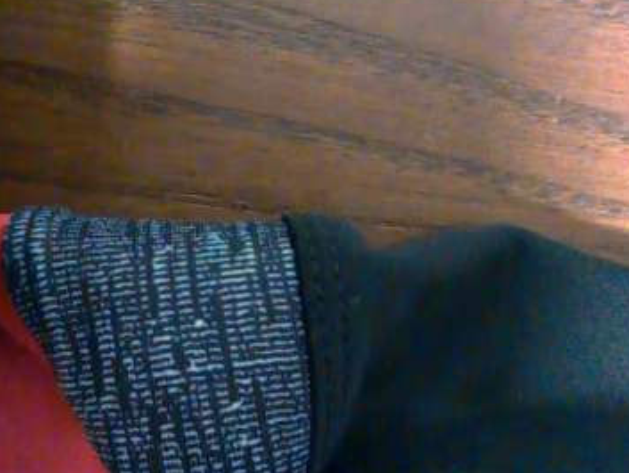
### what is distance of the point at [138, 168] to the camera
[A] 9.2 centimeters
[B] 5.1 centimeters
A

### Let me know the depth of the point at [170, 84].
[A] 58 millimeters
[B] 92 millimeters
B

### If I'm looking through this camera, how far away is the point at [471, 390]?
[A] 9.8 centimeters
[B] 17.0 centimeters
A

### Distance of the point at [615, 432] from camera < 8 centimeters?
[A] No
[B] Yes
A

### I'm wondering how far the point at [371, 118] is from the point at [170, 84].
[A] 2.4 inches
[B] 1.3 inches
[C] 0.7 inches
B

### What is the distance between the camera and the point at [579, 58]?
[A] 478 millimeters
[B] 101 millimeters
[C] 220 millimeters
B

